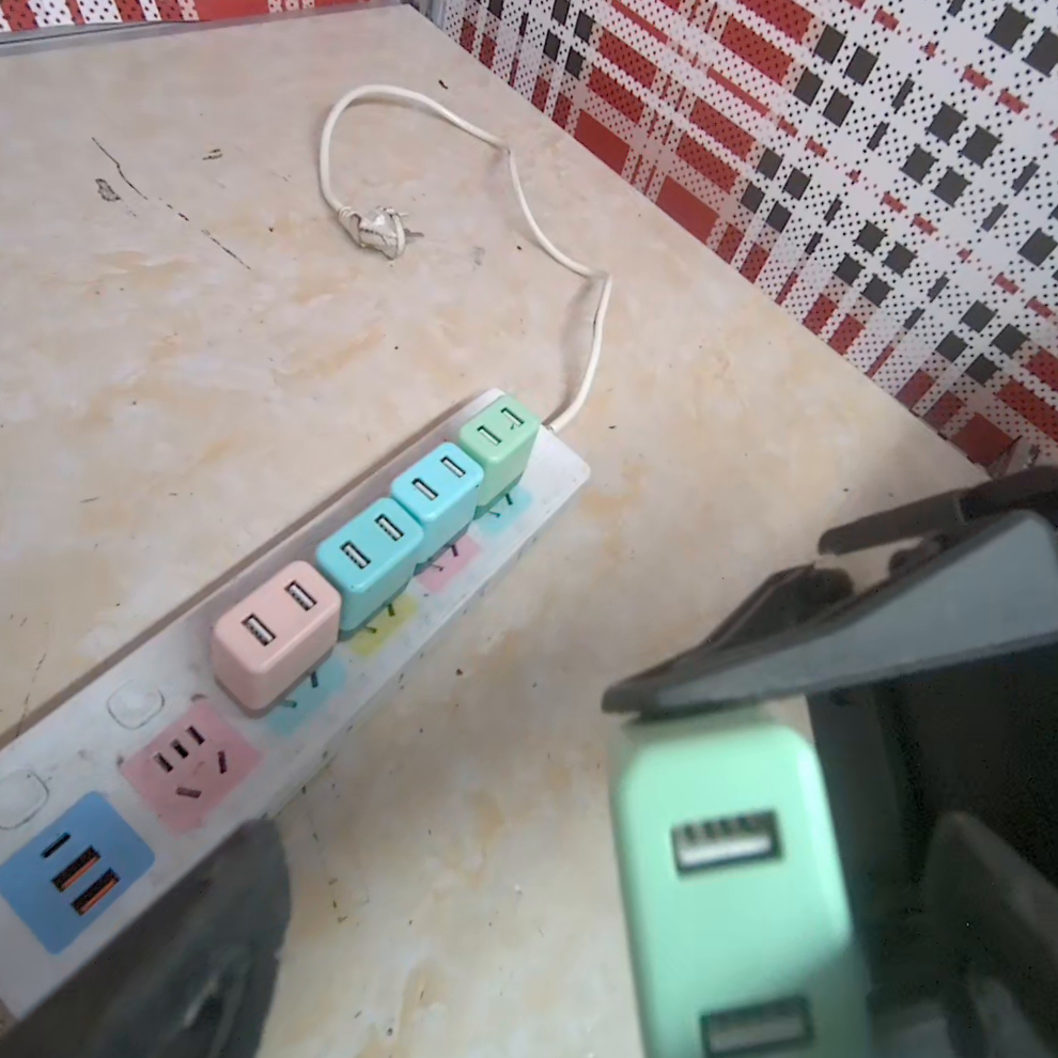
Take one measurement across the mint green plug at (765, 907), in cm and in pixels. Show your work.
Physical span: about 2.9 cm
Edges: (628, 926), (846, 897)
Span in pixels = sqrt((846 - 628)^2 + (926 - 897)^2) = 220 px
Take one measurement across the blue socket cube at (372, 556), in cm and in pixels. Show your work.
Physical span: about 4.1 cm
Edges: (336, 588), (416, 520)
Span in pixels = sqrt((416 - 336)^2 + (588 - 520)^2) = 105 px
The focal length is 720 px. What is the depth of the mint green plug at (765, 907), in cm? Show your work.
Distance = focal length * physical span / span in pixels = 720 * 2.9 / 220 = 9.5 cm
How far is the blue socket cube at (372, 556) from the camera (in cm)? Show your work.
Distance = focal length * physical span / span in pixels = 720 * 4.1 / 105 = 28.1 cm
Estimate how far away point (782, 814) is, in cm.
9.6
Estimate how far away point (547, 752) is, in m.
0.342
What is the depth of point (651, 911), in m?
0.092
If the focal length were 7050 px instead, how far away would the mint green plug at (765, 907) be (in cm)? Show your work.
Distance = focal length * physical span / span in pixels = 7050 * 2.9 / 220 = 92.9 cm
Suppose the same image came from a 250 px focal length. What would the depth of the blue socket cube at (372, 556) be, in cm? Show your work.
Distance = focal length * physical span / span in pixels = 250 * 4.1 / 105 = 9.8 cm
